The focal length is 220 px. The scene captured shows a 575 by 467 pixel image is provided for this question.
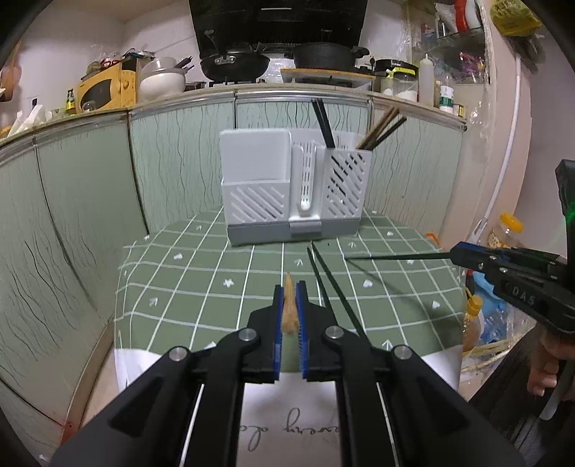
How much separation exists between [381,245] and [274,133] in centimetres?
26.6

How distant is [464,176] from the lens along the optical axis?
0.659 metres

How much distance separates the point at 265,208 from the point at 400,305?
0.799ft

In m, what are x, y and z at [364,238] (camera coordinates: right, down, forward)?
(0.145, 0.001, 0.400)

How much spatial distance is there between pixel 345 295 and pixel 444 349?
0.151 metres

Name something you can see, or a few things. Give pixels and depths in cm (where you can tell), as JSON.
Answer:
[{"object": "counter", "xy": [272, 88], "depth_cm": 59.3}, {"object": "green checked tablecloth", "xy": [201, 287], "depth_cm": 27.8}, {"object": "wooden chopstick", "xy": [289, 309]}]

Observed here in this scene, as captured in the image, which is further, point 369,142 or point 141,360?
point 369,142

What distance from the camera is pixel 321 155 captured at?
0.312 meters

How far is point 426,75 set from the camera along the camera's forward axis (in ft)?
1.861

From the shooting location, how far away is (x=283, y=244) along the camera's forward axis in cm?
37.3

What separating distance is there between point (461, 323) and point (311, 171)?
31.5 centimetres

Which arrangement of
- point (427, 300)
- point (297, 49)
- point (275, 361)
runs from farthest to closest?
1. point (297, 49)
2. point (427, 300)
3. point (275, 361)

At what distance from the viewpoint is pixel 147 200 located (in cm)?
78.2

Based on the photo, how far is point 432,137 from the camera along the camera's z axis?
2.061ft

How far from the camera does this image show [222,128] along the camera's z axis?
2.150ft

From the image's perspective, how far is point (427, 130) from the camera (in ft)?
2.030

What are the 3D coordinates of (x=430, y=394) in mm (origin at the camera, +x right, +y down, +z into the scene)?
(43, 47, 44)

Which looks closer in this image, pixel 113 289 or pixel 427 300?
pixel 427 300
